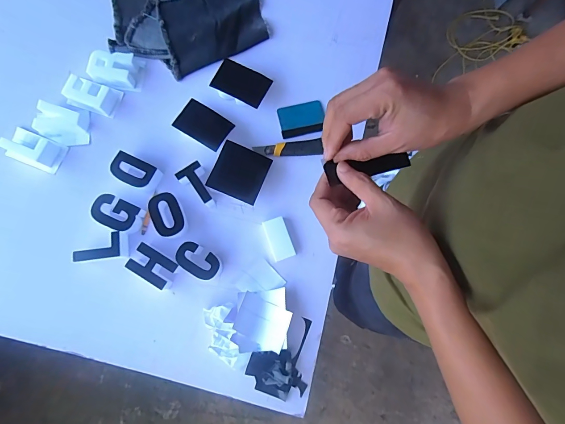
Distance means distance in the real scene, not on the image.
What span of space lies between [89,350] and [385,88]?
65.1 centimetres

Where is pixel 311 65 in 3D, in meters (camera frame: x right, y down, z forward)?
(0.066, -0.328, 0.748)

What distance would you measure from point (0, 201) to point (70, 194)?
143 millimetres

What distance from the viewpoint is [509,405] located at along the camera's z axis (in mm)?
285

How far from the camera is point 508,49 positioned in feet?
5.259

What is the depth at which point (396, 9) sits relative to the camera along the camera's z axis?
1602mm

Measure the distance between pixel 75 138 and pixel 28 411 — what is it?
3.986 ft

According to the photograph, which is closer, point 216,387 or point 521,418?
point 521,418

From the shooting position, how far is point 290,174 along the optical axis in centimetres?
69.6

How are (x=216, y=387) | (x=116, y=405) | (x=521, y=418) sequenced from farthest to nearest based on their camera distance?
(x=116, y=405)
(x=216, y=387)
(x=521, y=418)

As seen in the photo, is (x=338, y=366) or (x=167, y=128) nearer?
(x=167, y=128)

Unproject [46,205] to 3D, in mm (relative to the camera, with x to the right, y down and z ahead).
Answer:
(-469, -13, 662)

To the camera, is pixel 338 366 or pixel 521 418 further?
pixel 338 366

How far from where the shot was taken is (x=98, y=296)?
24.67 inches

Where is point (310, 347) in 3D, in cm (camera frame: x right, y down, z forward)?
(5.1, 24.9, 61.4)

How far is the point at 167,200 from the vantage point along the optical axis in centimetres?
64.1

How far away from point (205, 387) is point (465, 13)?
1960 millimetres

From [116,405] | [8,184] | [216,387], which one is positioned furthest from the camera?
[116,405]

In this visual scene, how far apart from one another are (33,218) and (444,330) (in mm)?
733

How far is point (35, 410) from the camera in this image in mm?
1272

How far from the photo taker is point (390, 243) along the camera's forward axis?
30.7 centimetres

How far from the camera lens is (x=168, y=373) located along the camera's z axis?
605 millimetres

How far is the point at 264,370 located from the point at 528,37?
1961mm
